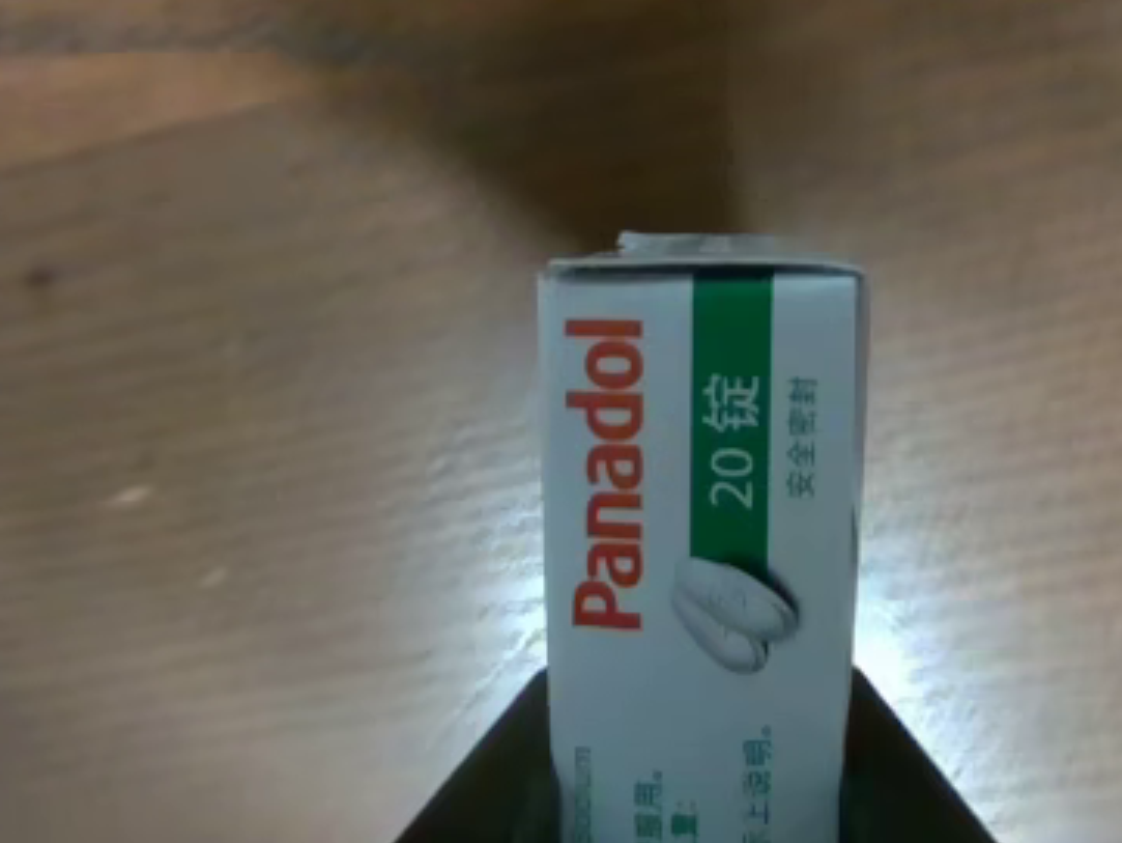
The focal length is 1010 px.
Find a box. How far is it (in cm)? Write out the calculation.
Location: (707, 331)
Edges: (545, 580), (853, 580)
Size in the image = 853 − 545 = 308 px
Actual size ≈ 2.2 cm
Distance = focal length × actual size ÷ size in the image = 1010 × 2.2 ÷ 308 = 7.2 cm
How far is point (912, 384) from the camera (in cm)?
15.2
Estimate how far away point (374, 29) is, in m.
0.139
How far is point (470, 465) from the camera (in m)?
0.156
